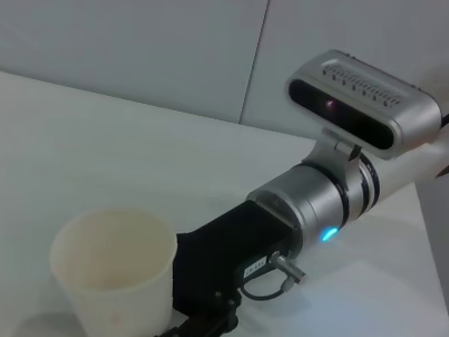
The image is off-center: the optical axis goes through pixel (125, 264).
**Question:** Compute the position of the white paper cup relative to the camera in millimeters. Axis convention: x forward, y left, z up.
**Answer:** [425, 8, 6]

